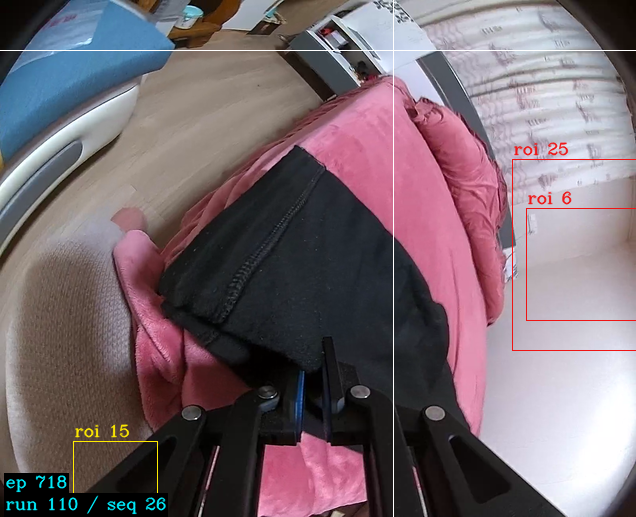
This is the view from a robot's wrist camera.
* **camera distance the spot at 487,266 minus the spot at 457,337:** 26 inches.
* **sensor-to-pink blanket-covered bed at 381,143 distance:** 18 inches.
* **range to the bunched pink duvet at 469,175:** 38 inches.
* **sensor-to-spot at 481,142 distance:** 47 inches.
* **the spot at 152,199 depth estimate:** 21 inches.
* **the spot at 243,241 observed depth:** 5 inches.
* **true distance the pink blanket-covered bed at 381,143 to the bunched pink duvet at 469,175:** 33 inches.
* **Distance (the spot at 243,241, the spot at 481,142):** 73 inches.
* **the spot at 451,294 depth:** 23 inches.
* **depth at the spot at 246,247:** 5 inches.
